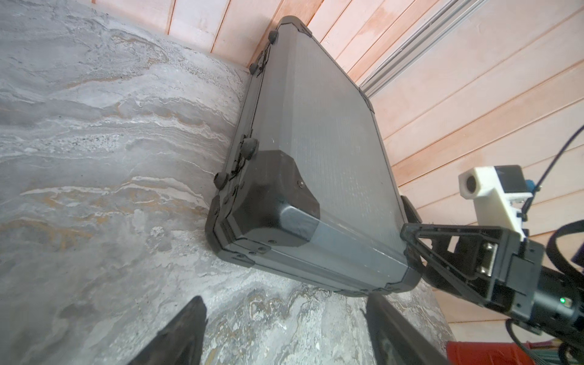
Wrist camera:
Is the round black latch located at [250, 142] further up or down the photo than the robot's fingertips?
Up.

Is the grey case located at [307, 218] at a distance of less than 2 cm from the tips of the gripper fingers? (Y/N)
N.

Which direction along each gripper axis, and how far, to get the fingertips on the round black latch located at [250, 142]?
2.7 cm left, 4.7 cm up, 8.7 cm forward.

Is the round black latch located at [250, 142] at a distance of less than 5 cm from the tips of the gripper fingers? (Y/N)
N.

